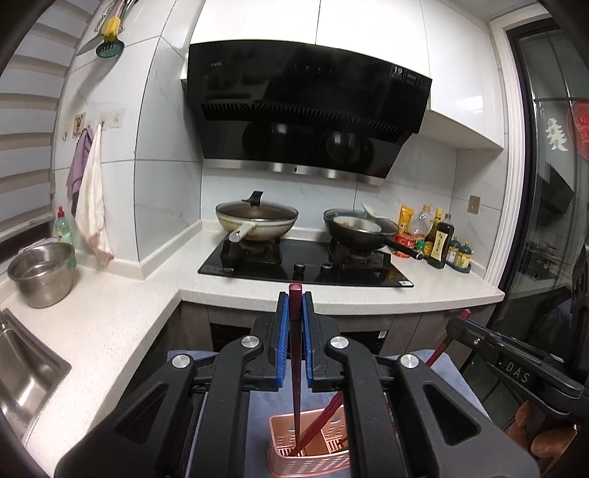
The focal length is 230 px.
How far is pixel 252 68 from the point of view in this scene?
59.5 cm

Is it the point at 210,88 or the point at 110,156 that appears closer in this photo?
the point at 110,156

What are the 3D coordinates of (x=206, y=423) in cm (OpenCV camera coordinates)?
(-2.2, 4.6, 3.9)

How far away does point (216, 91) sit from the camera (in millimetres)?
641

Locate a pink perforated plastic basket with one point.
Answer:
(309, 462)

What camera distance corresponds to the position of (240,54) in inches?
21.91

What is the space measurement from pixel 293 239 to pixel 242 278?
47.2 cm

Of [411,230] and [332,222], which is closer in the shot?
[332,222]

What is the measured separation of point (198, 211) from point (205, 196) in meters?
0.089

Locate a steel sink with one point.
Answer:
[22,375]

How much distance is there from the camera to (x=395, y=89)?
61.8cm

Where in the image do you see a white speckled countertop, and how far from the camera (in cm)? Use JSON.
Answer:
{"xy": [118, 313], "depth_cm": 40.6}

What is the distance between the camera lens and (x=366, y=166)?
984 mm

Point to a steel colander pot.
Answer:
[42,274]

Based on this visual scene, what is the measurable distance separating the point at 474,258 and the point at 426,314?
0.580 m

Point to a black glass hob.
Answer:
[306, 265]

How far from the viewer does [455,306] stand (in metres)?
0.662

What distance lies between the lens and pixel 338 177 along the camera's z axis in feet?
3.394

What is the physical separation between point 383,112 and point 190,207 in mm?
908

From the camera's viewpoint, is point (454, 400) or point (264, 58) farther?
point (264, 58)

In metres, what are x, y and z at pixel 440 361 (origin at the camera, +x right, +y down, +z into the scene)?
(0.381, 0.325, 0.438)

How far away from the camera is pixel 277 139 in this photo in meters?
0.899
